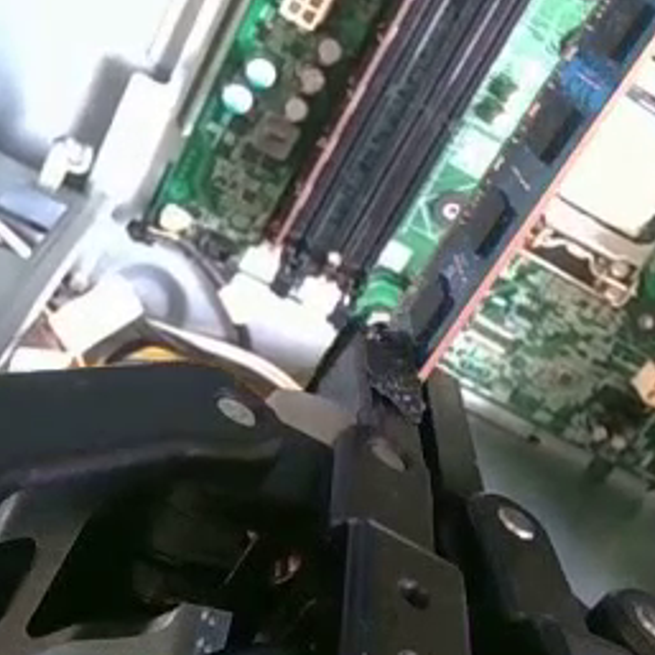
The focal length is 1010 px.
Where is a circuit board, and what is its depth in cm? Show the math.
Location: (281, 80)
Opposite edges: (250, 0), (358, 57)
Size in pixels = sqrt((358 - 250)^2 + (57 - 0)^2) = 122 px
Real size: about 3.4 cm
Distance from the camera = focal length * real size / size in pixels = 1010 * 3.4 / 122 = 28.1 cm
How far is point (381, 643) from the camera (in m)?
0.084
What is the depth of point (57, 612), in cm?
10.1
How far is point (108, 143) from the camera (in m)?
0.304
